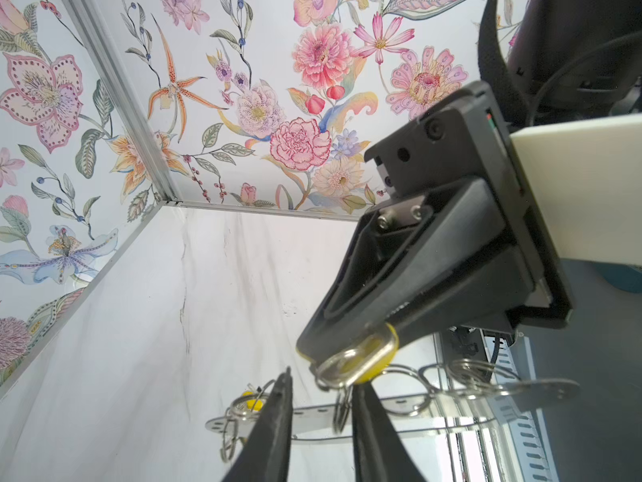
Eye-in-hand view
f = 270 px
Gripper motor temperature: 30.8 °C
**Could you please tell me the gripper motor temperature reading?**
The gripper motor temperature reading is 30.8 °C.

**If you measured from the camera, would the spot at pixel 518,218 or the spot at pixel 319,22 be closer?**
spot at pixel 518,218

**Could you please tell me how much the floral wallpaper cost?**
I'm sorry, but the photo can't tell me what the wallpaper cost.

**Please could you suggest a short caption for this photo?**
Robot gripper among painted flowers

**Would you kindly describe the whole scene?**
A black robotic gripper on a pale arm is seen close up, with a shiny metal and yellow item at its tip. Behind it are a pale, marble-like surface and a metal rail with curved wire hooks or loops. Colourful floral wallpaper covers the walls, and a grey area is visible on the right.

